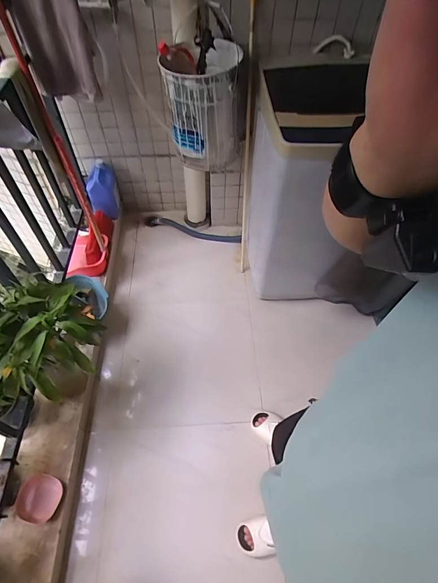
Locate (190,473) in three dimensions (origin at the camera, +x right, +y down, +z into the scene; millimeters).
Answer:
(-102, 651, 1211)

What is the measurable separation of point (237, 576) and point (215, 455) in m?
0.349

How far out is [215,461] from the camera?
1.236 meters

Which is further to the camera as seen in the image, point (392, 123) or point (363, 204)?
point (363, 204)

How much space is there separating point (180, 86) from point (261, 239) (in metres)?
0.617

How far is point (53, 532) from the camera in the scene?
106.1 cm

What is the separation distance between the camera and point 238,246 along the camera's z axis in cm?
184.7

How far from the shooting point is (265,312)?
1.642 meters

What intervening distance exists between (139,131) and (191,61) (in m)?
0.478

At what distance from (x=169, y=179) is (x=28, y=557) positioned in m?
1.638

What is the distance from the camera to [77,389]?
1.309 m

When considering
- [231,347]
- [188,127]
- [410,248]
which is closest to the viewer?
[410,248]

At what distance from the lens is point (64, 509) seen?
1.098 metres

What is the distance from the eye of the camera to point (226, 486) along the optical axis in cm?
118.8

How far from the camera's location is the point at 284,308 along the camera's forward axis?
1638 mm

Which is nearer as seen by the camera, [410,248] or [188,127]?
[410,248]

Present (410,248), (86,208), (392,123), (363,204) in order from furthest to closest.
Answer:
(86,208), (363,204), (410,248), (392,123)

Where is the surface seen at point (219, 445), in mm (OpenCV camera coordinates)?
(1, 575, 1268)

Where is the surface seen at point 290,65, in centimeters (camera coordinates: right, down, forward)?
(23.2, -72.9, 109.4)

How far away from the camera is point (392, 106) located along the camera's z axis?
135mm

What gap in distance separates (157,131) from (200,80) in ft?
1.786

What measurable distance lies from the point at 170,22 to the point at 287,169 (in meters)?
0.759

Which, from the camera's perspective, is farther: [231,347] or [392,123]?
[231,347]
